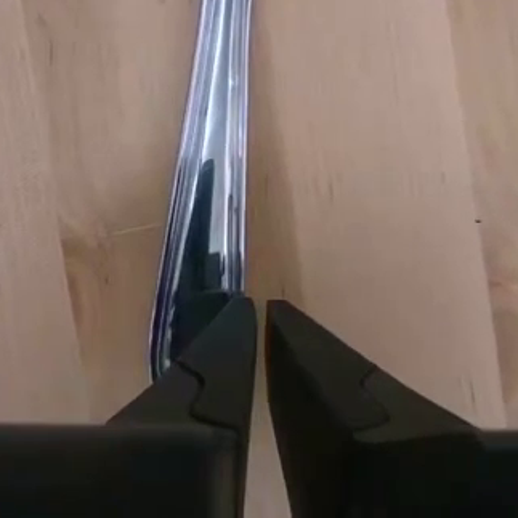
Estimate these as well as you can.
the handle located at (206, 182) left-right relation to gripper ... Left
